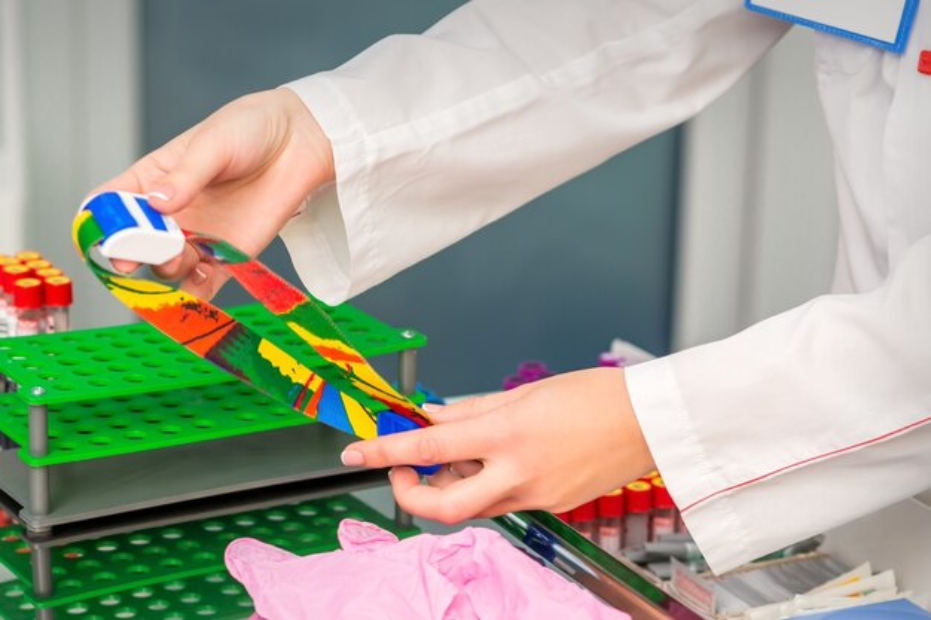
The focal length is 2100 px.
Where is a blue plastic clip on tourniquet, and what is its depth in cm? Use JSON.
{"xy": [400, 427], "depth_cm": 108.6}
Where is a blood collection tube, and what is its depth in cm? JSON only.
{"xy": [637, 513], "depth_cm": 137.3}
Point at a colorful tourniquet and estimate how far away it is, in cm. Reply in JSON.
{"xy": [246, 347], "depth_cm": 106.6}
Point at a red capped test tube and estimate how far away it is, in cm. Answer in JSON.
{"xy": [611, 522], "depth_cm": 136.3}
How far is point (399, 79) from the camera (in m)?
1.26
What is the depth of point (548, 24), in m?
1.32
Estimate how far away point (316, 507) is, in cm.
120.3
